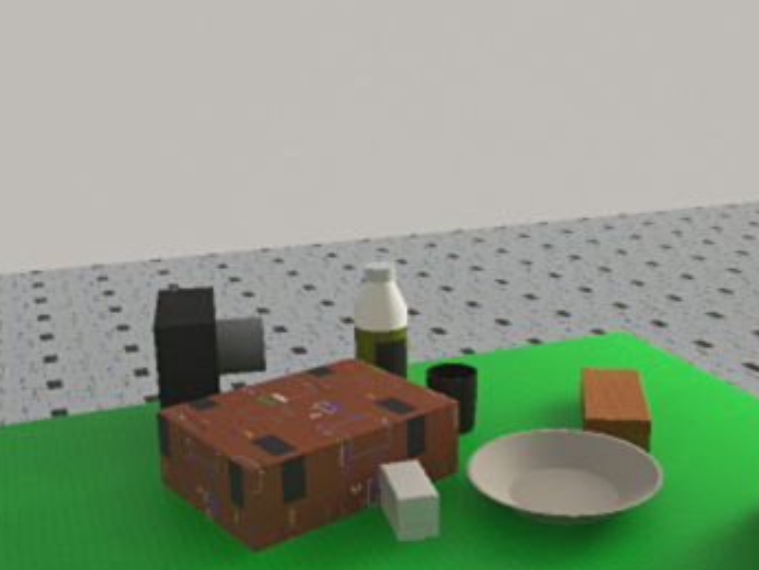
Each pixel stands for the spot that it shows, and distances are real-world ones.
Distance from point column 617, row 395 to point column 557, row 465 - 4.7 inches
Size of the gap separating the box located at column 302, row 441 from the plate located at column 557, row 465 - 0.7 inches
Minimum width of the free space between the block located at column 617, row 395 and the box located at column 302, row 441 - 4.7 inches
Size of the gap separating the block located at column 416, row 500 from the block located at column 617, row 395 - 6.7 inches
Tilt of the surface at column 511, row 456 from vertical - 54°
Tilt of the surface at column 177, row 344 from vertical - 0°
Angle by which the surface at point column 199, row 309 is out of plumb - 90°
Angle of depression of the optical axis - 15°
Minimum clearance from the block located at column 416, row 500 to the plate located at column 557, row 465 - 1.4 inches
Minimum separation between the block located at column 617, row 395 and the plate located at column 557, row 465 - 0.5 inches
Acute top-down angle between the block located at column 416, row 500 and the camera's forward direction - 12°
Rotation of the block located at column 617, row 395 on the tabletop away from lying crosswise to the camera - 81°
